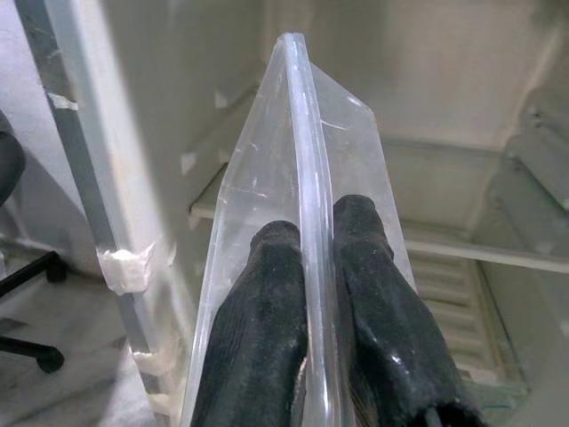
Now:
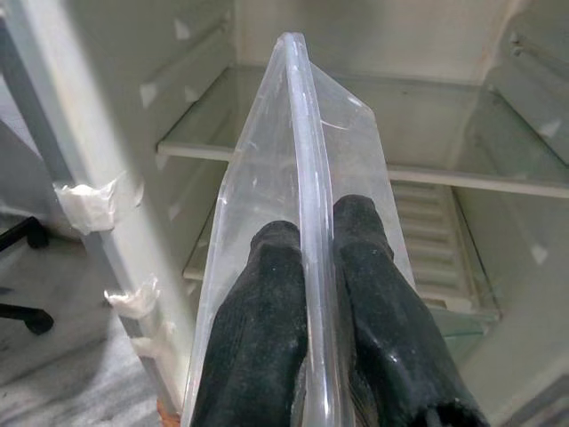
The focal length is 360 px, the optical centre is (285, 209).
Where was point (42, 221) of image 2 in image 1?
[62, 255]
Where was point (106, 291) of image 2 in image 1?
[130, 347]
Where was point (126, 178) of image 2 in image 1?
[162, 241]
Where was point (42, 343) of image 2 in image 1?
[50, 383]
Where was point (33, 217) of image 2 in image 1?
[54, 252]
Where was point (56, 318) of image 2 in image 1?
[67, 355]
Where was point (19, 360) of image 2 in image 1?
[25, 400]
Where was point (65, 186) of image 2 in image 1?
[107, 251]
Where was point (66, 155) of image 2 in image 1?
[112, 223]
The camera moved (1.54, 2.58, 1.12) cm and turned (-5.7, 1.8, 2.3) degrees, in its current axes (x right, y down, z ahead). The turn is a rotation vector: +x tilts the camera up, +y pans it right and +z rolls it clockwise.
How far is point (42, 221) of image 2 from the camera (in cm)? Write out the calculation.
Same point in image 1: (62, 255)
Lens distortion: small
Without the rotation = (62, 255) rotated by (5.7, -1.8, -2.3) degrees = (49, 229)
Disparity in y = 229 - 221 = 8 px, too small to triangulate
Depth by eye: about 104.6 cm
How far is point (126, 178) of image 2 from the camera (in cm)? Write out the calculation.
Same point in image 1: (162, 241)
Lens distortion: small
Without the rotation = (162, 241) rotated by (5.7, -1.8, -2.3) degrees = (151, 210)
Disparity in y = 210 - 178 = 32 px
Pixels from centre = 210 - 209 = 1 px
Depth = (focal length * move down - pixels from centre * move ahead) / disparity = (360 * 2.58 - 1 * 1.12) / 32 = (928.8 - 1.12) / 32 = 927.68 / 32 = 29.0 cm
